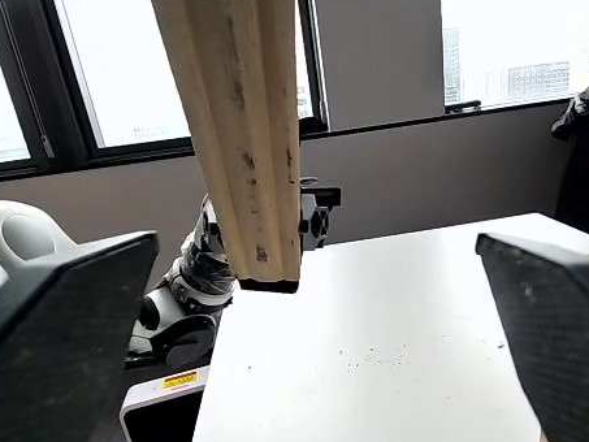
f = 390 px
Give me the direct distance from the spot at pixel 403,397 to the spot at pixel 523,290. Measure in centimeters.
Approximately 43.4cm
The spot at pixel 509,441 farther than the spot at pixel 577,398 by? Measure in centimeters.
Approximately 31.1cm
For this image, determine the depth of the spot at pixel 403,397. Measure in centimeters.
Approximately 45.6cm
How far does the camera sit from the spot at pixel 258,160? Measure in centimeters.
Approximately 15.2cm
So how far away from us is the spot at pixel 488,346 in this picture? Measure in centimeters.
Approximately 50.6cm
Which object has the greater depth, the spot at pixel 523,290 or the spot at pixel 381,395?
The spot at pixel 381,395
